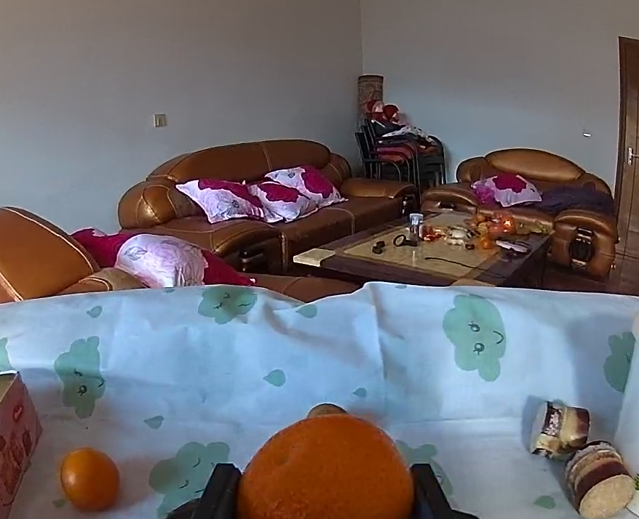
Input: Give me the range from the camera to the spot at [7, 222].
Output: 117.2cm
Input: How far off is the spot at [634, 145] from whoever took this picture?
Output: 330.6cm
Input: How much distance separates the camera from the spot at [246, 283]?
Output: 165.7cm
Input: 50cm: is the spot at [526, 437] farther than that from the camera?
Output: nope
